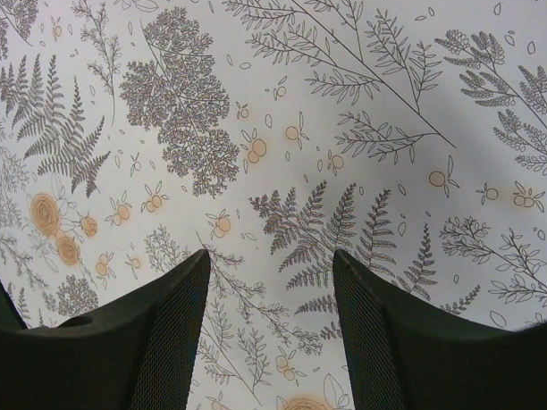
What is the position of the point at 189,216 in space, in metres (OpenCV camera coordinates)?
(-0.062, 0.009, 0.260)

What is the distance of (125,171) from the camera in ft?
0.91

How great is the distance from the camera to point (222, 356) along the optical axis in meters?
0.27

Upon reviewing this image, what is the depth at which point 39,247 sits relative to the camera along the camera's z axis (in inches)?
13.15

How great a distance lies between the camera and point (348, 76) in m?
0.20

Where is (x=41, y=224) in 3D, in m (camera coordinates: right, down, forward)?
(-0.219, 0.019, 0.329)

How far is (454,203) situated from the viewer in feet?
0.62

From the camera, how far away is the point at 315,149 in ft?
0.71

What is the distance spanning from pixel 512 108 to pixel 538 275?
87mm

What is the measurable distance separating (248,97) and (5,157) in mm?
265

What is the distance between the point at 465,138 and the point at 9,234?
0.41 metres

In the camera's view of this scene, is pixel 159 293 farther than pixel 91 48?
No

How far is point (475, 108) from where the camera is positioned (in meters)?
0.18

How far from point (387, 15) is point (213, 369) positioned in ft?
0.88

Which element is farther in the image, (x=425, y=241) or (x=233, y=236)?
(x=233, y=236)

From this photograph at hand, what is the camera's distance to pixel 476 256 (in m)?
0.19

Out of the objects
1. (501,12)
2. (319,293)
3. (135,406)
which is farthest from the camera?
(319,293)

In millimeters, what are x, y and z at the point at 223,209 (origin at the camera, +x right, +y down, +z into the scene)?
(-35, 3, 248)

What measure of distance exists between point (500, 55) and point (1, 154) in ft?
1.35

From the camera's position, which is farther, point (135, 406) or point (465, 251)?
point (465, 251)

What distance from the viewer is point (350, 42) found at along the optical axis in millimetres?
199

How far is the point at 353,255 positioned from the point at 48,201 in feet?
0.91

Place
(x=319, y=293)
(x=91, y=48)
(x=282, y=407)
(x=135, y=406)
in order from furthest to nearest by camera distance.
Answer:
(x=91, y=48), (x=282, y=407), (x=319, y=293), (x=135, y=406)
